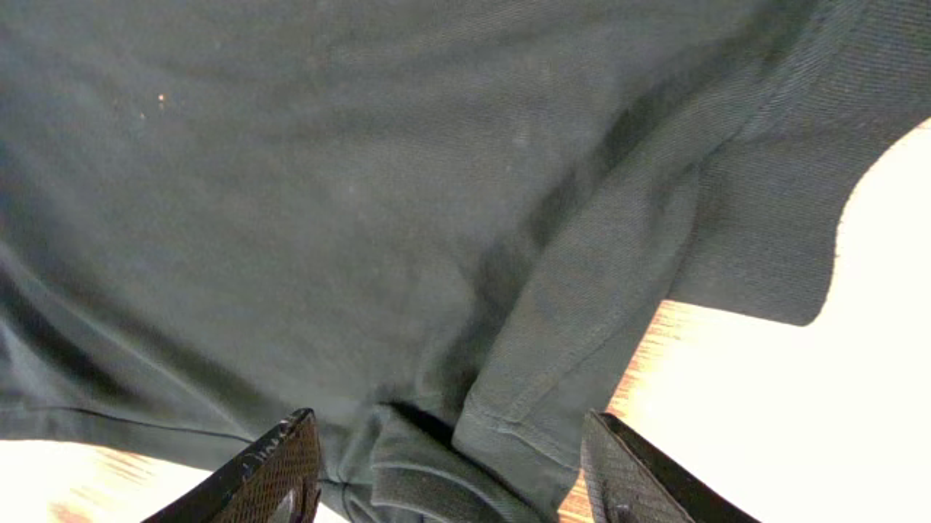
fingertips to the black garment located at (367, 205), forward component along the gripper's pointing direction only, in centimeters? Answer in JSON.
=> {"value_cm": 14.7}
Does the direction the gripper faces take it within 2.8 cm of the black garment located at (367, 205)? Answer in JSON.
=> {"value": false}
